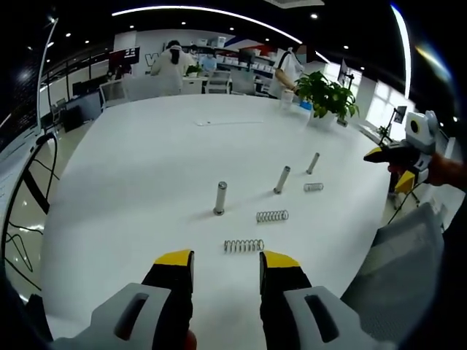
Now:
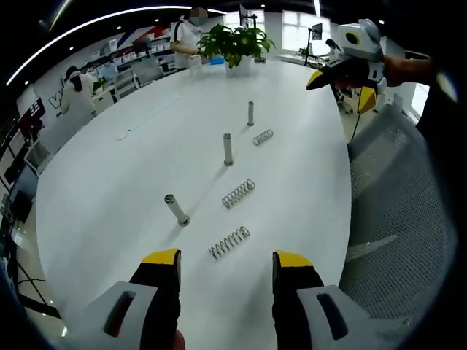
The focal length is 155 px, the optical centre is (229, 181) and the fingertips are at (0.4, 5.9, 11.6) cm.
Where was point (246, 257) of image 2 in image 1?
[253, 265]
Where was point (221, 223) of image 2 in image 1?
[246, 229]
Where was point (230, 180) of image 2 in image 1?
[271, 204]
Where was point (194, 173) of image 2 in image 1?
[246, 183]
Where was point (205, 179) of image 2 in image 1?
[252, 192]
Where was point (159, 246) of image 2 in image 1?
[187, 217]
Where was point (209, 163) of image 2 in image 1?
[259, 184]
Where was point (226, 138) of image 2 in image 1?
[286, 170]
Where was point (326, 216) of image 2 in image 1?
[329, 272]
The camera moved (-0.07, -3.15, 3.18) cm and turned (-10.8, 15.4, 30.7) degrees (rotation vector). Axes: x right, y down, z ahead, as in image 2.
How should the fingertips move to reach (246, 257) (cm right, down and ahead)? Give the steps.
Same point in image 1: (253, 265)
Lens distortion: large, but it has little effect on this depth
With the camera's turn undone = (253, 265) rotated by (10.8, -15.4, -30.7) degrees = (241, 219)
Shift in y = 219 - 257 = -38 px
Pixels from centre = 219 - 181 = 38 px
Depth = (focal length · move down - pixels from centre · move ahead) / shift = (155 · (-3.15) - 38 · 3.18) / (-38) = (-488.25 - 120.84) / (-38) = -609.09 / (-38) = 16.0 cm
Right of the camera ≈ 1.9 cm
Down from the camera ≈ 8.6 cm
Offset = (right, down, depth) - fingertips = (1.9, 8.6, 16.0) - (0.4, 5.9, 11.6) = (1.5, 2.7, 4.4) cm
If I closed now, would that point be between the fingertips? no
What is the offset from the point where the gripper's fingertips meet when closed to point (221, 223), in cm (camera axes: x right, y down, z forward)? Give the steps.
Same point in image 1: (246, 229)
Lens distortion: small
With the camera's turn undone = (246, 229) rotated by (10.8, -15.4, -30.7) degrees = (220, 195)
Shift in y = 195 - 223 = -28 px
Pixels from centre = 195 - 181 = 14 px
Depth = (focal length · move down - pixels from centre · move ahead) / shift = (155 · (-3.15) - 14 · 3.18) / (-28) = (-488.25 - 44.52) / (-28) = -532.77 / (-28) = 19.0 cm
Right of the camera ≈ -1.0 cm
Down from the camera ≈ 5.3 cm
Offset = (right, down, depth) - fingertips = (-1.0, 5.3, 19.0) - (0.4, 5.9, 11.6) = (-1.4, -0.6, 7.4) cm
If I closed now, would that point be between the fingertips? no
